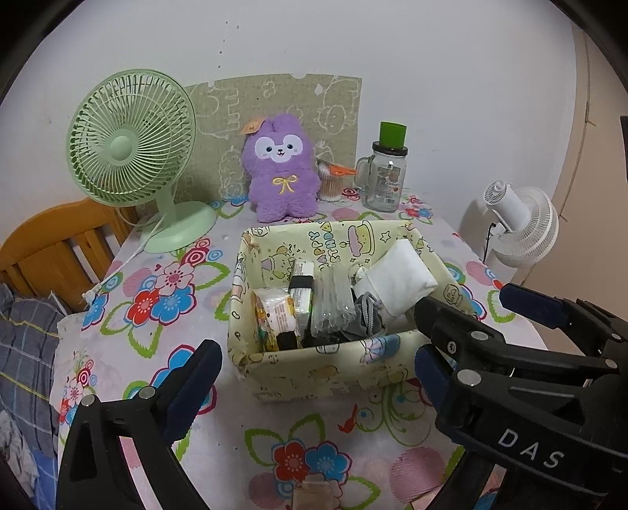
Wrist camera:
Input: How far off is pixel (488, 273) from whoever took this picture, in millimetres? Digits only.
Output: 348
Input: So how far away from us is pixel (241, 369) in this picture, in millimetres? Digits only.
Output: 134
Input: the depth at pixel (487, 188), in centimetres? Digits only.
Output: 55.9
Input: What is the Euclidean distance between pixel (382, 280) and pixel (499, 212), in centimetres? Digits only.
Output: 56.6
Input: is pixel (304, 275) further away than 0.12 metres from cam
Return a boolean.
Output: True
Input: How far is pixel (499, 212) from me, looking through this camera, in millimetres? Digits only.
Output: 531
